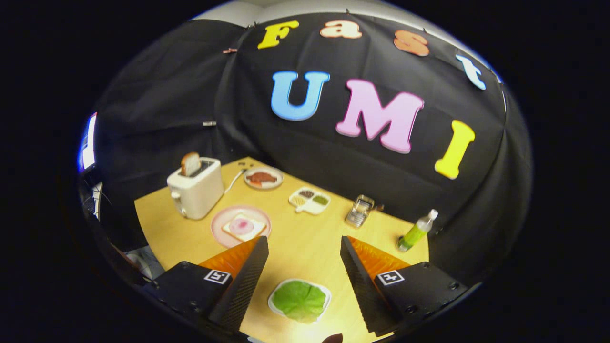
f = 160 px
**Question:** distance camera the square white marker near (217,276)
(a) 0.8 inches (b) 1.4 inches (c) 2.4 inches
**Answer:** (c)

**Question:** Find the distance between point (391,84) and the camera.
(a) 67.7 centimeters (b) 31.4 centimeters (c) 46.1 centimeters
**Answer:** (c)

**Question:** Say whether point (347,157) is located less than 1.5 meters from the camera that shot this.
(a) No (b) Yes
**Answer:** (b)

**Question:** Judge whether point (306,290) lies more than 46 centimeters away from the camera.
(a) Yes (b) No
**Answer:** (b)

